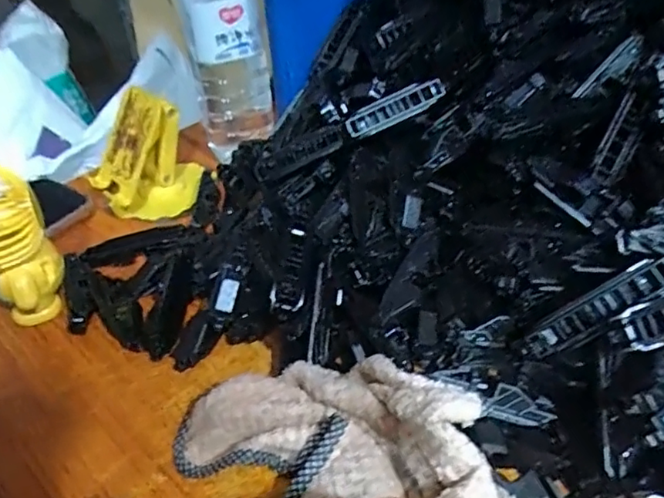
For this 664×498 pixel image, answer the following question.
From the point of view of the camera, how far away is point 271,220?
39.8 centimetres

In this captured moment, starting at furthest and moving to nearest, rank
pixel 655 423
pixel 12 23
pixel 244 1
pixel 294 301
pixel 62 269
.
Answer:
1. pixel 12 23
2. pixel 244 1
3. pixel 62 269
4. pixel 294 301
5. pixel 655 423

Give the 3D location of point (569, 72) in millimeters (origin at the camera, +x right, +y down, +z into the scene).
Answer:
(149, -111, 358)

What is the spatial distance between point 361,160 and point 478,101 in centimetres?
8.8

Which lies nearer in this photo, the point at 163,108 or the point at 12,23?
the point at 163,108

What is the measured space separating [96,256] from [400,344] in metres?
0.24

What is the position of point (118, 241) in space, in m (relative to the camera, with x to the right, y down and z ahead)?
(-0.163, -0.006, 0.435)

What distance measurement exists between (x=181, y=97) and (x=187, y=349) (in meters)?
0.60

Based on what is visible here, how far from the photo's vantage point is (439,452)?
25.9 cm

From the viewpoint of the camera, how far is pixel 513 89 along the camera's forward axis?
14.08 inches

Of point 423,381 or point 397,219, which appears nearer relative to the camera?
point 423,381

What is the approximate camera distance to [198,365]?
36.1 centimetres

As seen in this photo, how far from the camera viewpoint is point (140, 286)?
40.4cm

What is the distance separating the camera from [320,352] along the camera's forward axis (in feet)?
1.11

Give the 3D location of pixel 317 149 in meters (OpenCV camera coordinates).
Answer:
(-0.011, -0.074, 0.427)

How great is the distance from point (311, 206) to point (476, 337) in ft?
0.48

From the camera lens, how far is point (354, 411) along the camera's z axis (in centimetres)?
29.8

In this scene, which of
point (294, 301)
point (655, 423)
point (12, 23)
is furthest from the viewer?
point (12, 23)

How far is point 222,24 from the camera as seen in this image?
469mm

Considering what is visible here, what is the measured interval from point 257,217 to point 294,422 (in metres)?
0.16

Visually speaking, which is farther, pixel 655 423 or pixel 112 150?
pixel 112 150

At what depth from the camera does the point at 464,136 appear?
14.39 inches

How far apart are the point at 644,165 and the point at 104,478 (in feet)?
1.12
